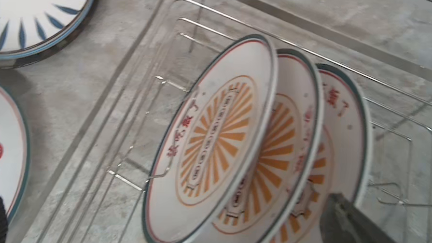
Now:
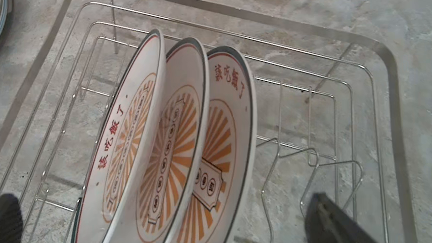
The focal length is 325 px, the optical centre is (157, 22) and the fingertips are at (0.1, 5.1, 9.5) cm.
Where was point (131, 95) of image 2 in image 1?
[209, 93]
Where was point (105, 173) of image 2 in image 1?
[176, 161]
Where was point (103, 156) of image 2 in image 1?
[173, 145]
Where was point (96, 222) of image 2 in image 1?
[172, 204]
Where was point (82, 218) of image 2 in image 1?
[152, 198]
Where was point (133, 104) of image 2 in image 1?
[214, 102]
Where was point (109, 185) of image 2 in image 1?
[185, 172]
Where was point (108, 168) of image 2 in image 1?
[180, 157]
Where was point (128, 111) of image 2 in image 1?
[205, 108]
